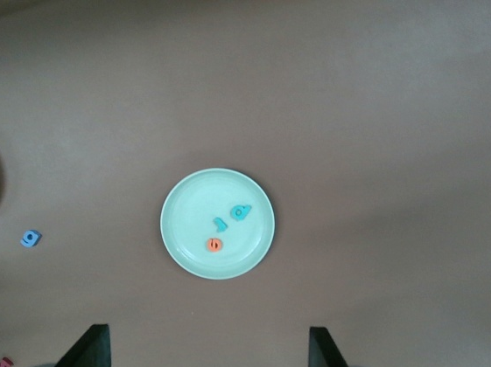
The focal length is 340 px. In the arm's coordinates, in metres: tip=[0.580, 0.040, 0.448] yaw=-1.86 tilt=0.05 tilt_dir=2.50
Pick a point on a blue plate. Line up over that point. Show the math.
Blue plate: pixel (218, 204)
Going straight down, the gripper lands at: (231, 203)
Error right in the picture ≈ -0.022 m
Error up in the picture ≈ -0.002 m
Picture right, in the arm's axes = (cos(yaw), sin(yaw)) = (cos(-1.86), sin(-1.86)) = (-0.285, -0.958)
Picture up, in the arm's axes = (-sin(yaw), cos(yaw)) = (0.958, -0.285)
Move = error right * picture right + error up * picture up = -0.022 * (-0.285, -0.958) + (-0.002) * (0.958, -0.285) = (0.004, 0.022) m
New position = tip + move = (0.580, 0.040) + (0.004, 0.022) = (0.584, 0.062) m
Distance to move = sqrt(0.004^2 + 0.022^2) = 0.022 m
Lined up already (within 0.02 m)? 0.022 >= 0.02, so no
